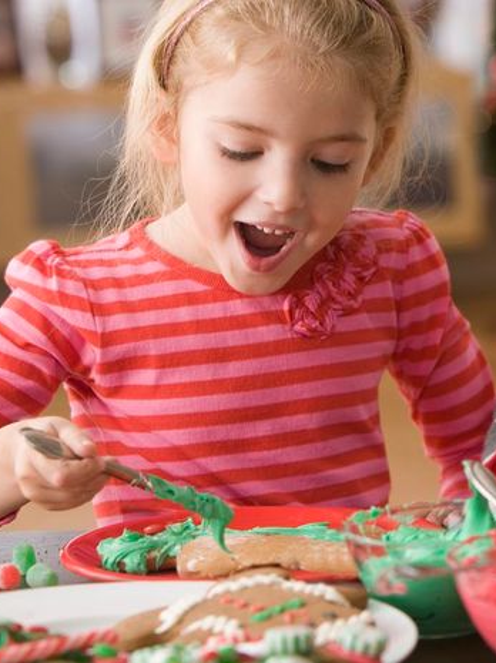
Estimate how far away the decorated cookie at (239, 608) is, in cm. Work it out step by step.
Edges: (113, 634), (347, 598)
Actual size ≈ 12.7 cm
Size in the image = √((347 − 113)² + (634 − 598)²) = 237 px
Focal length ≈ 2650 px
Distance = focal length × actual size ÷ size in the image = 2650 × 12.7 ÷ 237 = 142.0 cm
